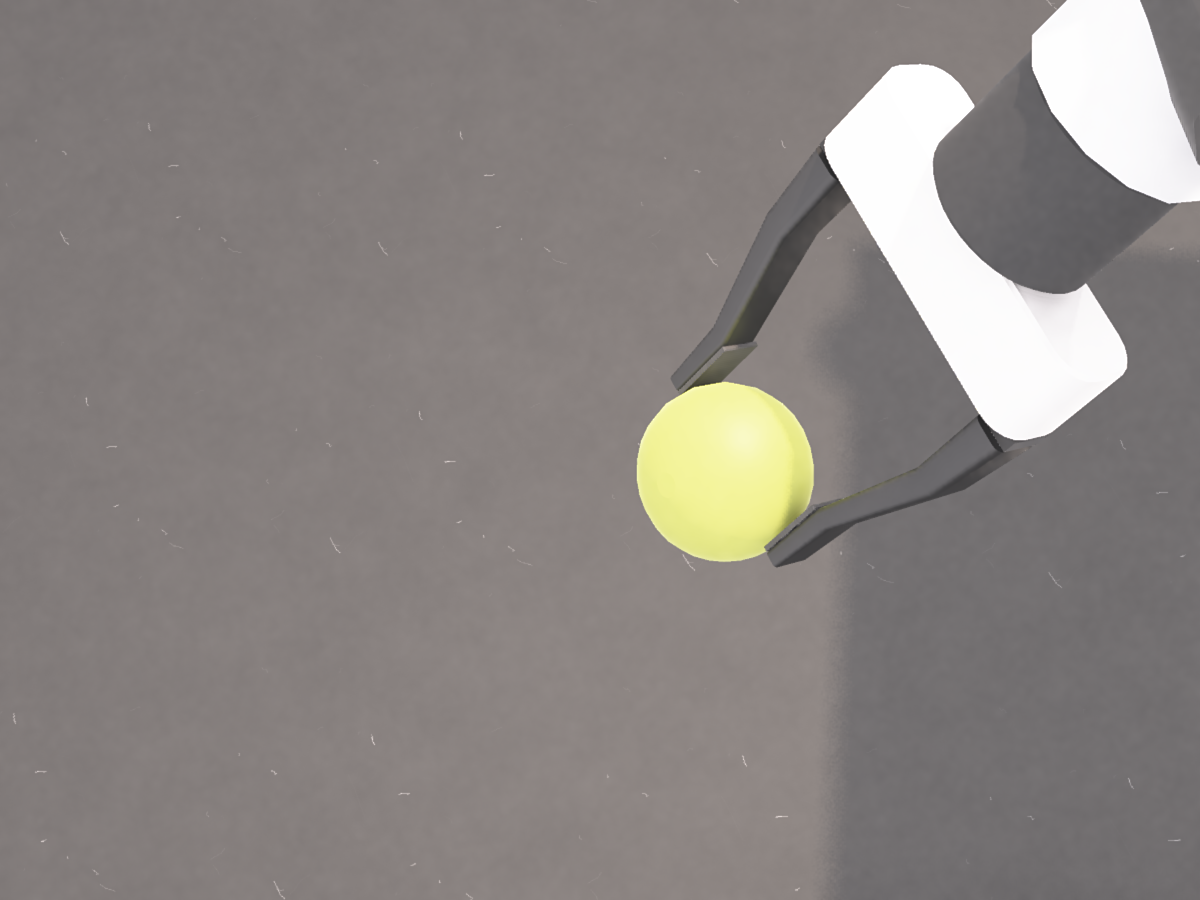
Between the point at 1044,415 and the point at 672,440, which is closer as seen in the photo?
the point at 1044,415

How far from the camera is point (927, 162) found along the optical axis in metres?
0.689

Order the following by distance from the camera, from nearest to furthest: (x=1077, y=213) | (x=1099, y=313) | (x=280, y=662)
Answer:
(x=1077, y=213)
(x=1099, y=313)
(x=280, y=662)

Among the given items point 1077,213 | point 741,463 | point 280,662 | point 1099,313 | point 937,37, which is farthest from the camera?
point 937,37

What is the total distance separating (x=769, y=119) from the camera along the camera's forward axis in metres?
2.149

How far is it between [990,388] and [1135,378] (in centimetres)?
134.8

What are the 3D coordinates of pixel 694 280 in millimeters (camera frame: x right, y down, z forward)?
(88, -158, 2067)

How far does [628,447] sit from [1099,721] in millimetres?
476

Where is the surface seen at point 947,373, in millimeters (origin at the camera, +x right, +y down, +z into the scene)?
(314, -69, 1999)

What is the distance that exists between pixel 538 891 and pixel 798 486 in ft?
3.574

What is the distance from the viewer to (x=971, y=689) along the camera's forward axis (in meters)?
1.853

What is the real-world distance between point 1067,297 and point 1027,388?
0.110 ft

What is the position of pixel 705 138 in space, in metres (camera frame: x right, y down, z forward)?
(0.102, -0.302, 2.144)

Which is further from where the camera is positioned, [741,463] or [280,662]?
[280,662]

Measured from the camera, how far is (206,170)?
2172 millimetres

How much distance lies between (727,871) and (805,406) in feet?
1.437

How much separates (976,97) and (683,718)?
2.292 ft

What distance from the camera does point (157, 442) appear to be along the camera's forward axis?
2.029 metres

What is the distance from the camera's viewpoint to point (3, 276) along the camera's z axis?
2.130m

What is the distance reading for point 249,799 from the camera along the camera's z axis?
185.6 centimetres

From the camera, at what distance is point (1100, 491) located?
1931 mm

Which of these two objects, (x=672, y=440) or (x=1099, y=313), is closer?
(x=1099, y=313)

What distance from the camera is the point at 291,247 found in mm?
2120
